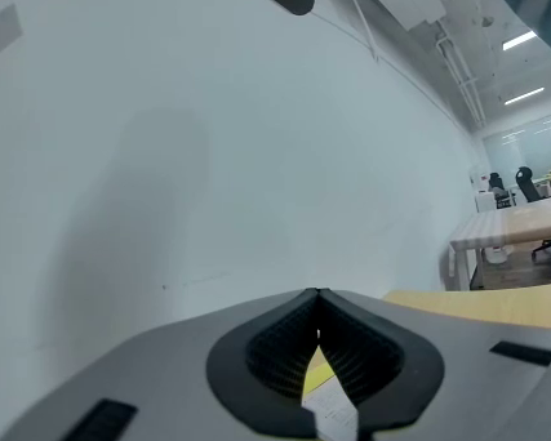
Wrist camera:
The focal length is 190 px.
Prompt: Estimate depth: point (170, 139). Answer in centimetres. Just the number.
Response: 39.7

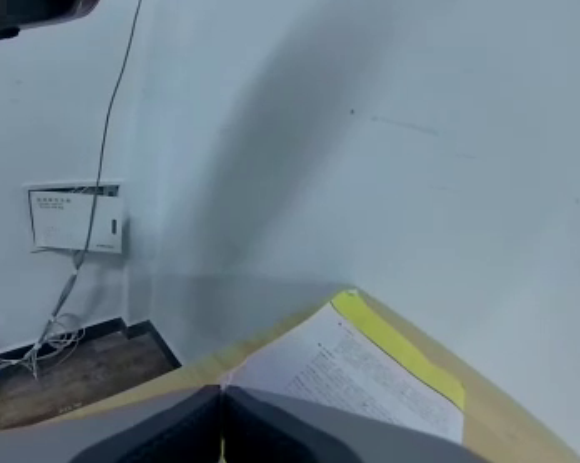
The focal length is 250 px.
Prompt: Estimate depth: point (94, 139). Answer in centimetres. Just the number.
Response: 59.9

